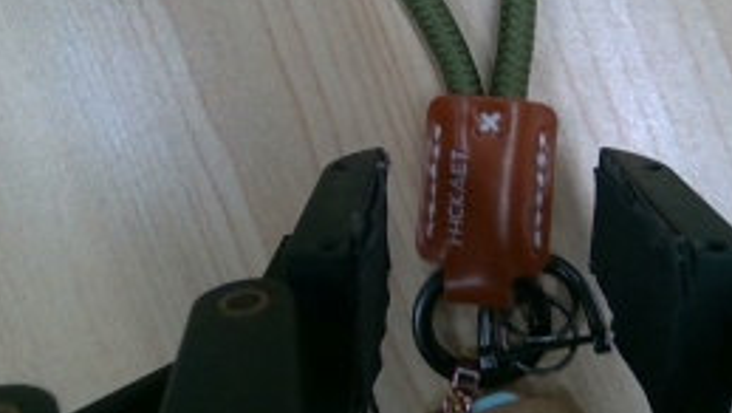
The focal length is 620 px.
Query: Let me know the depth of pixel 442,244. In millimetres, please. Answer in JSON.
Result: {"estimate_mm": 117}
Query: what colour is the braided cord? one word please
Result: green
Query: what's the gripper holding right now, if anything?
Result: nothing yet
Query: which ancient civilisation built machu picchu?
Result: the inca
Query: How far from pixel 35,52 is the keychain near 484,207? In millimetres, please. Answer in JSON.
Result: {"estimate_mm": 103}
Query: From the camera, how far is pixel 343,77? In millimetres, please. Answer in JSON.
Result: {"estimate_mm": 128}
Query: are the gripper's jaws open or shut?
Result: the jaws are open.
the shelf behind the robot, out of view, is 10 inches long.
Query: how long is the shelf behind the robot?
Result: 10 inches
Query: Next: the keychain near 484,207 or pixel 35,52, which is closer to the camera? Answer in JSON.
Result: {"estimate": "keychain near 484,207"}
